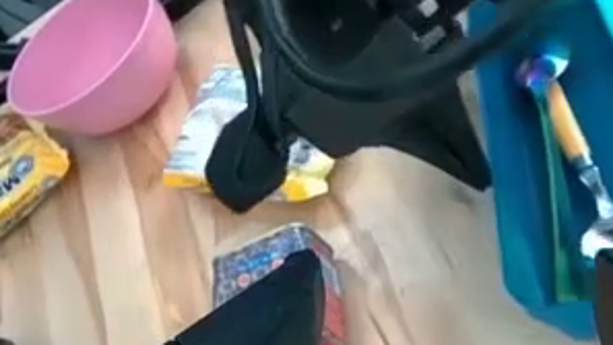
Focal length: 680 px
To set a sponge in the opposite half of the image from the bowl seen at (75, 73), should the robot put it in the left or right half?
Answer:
Right
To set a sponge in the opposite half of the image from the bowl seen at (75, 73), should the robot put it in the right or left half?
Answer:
Right
